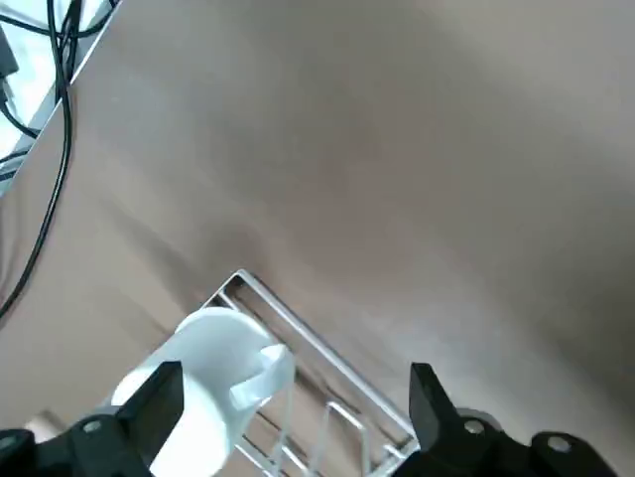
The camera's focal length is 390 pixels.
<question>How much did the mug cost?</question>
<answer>Can't tell from the photo.</answer>
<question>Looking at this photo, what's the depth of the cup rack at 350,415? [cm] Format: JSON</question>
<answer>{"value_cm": 35.5}</answer>
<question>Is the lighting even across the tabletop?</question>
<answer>No, the surface has soft, blurry patches of shadow and brighter areas.</answer>
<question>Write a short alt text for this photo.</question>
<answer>A white mug rests on a metal wire rack between two black gripper fingers, with black cables in the upper left corner.</answer>
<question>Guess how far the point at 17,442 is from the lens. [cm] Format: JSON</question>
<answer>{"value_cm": 9.1}</answer>
